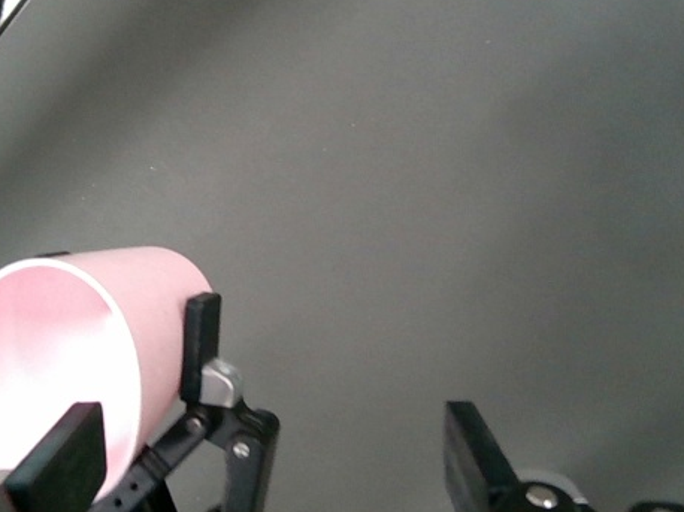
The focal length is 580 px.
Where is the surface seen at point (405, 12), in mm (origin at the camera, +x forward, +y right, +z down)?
(600, 67, -257)

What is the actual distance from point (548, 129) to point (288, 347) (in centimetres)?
39.0

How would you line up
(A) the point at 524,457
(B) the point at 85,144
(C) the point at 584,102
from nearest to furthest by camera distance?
(C) the point at 584,102, (B) the point at 85,144, (A) the point at 524,457

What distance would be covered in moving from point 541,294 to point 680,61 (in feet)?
0.907

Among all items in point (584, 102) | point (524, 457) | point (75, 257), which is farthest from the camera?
point (524, 457)

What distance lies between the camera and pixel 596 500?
0.730 m

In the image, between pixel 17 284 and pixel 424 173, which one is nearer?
pixel 17 284

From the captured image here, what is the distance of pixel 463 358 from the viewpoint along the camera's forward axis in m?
0.699

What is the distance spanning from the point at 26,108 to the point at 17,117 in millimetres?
18

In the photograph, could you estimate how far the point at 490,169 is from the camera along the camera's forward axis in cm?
63.6

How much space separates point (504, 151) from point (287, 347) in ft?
1.124

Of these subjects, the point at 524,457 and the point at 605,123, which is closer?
the point at 605,123

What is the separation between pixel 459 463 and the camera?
138 millimetres

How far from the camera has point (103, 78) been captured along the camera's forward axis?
65.3 cm

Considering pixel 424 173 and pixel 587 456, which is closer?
pixel 424 173

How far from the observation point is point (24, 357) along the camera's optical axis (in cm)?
21.6

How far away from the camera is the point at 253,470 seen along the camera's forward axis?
0.699 ft

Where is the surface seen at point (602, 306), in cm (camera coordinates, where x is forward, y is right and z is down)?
(66.4, 28.8, 5.5)

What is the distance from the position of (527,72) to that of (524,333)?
0.954 ft

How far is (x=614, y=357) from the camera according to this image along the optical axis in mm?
679

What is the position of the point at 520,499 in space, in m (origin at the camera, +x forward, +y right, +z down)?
(0.111, 0.032, 0.044)

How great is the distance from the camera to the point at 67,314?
23.0cm

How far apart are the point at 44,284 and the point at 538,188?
1.776ft
